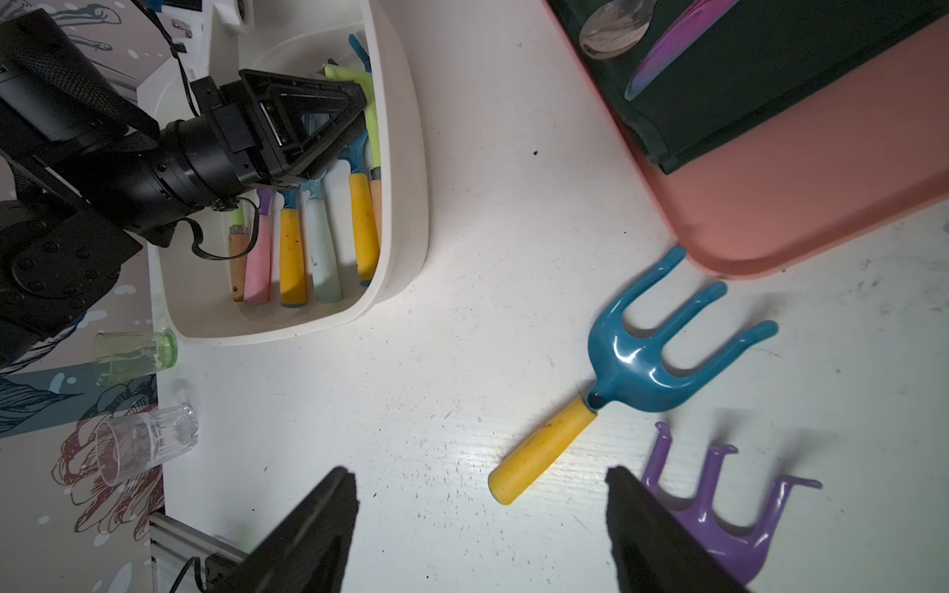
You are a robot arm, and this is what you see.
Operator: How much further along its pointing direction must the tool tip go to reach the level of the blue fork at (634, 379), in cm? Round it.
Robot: 11 centimeters in the pointing direction.
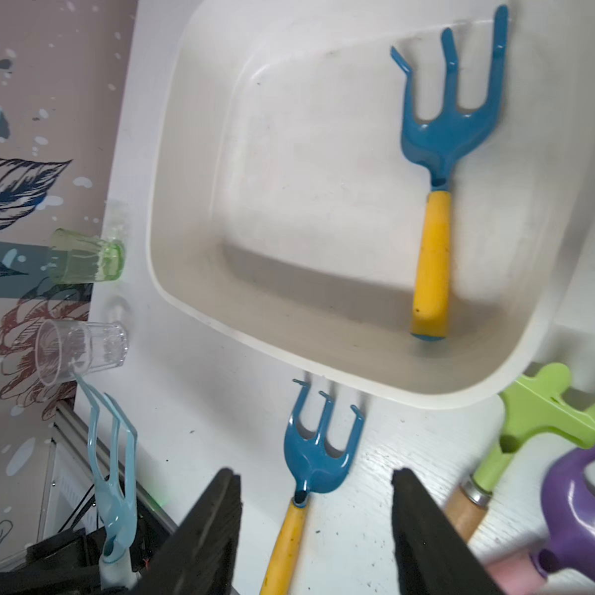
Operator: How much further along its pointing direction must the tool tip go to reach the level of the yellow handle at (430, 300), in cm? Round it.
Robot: 15 centimeters in the pointing direction.
